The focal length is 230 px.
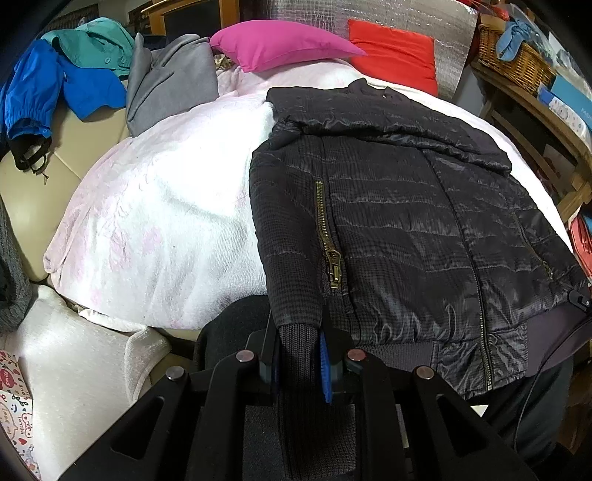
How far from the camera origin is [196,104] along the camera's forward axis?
42.6cm

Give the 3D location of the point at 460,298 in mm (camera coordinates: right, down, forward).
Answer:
(130, 35, 143)

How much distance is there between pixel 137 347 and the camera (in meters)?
0.18

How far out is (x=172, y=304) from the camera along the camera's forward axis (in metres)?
0.20

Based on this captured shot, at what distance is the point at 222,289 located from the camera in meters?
0.19

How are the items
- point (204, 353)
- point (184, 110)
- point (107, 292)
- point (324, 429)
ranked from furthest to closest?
point (184, 110) → point (107, 292) → point (204, 353) → point (324, 429)

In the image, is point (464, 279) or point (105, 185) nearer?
point (464, 279)

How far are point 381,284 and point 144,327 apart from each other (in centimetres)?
23.6

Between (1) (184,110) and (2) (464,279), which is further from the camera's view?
(1) (184,110)

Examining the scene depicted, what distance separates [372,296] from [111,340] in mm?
271

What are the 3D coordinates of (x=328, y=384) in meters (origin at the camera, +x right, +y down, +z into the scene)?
(0.012, 0.048, 0.073)

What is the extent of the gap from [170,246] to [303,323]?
185 mm

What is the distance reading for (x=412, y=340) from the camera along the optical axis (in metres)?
0.13

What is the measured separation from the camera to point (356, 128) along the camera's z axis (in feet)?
0.86

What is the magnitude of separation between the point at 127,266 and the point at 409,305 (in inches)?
11.11

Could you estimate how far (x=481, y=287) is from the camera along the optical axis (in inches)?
5.87

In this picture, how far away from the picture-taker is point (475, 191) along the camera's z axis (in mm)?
245

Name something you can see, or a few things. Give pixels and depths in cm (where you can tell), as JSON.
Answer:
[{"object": "magenta pillow", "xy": [281, 44]}, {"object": "ribbed knit cuff", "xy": [298, 346], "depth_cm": 9.7}, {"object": "black quilted jacket", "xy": [400, 229], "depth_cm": 19.2}, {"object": "pale pink-patterned blanket", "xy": [159, 207], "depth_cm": 24.9}, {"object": "blue jacket", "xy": [59, 85]}]
